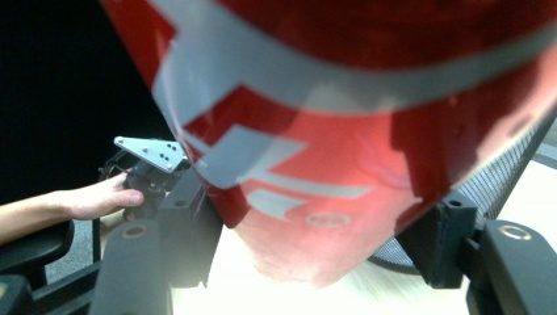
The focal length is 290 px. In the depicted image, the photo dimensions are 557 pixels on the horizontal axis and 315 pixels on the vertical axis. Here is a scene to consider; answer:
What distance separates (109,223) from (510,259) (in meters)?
0.495

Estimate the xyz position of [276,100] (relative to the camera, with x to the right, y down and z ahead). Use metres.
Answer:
(0.000, -0.007, 0.038)

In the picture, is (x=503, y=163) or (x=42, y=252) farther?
(x=42, y=252)

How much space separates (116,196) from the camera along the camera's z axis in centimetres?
35.3

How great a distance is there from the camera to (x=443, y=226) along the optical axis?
0.239ft

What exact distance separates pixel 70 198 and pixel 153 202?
0.104 meters

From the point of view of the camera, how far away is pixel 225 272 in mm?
353

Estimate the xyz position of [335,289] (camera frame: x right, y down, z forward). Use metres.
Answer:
(0.063, 0.146, 0.313)

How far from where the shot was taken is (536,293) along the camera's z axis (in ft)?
0.166

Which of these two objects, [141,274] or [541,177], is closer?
[141,274]

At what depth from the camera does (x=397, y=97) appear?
35 mm

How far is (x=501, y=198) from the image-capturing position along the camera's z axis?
271mm

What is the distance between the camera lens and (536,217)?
1.139ft

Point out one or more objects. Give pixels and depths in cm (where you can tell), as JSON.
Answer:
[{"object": "bin", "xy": [512, 177], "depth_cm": 25.4}, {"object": "can", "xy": [348, 131]}]

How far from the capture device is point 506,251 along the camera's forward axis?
0.196 ft

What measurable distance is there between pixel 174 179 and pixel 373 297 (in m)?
0.285

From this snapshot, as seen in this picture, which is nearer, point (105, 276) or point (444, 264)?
point (105, 276)

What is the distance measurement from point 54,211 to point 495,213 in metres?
0.510
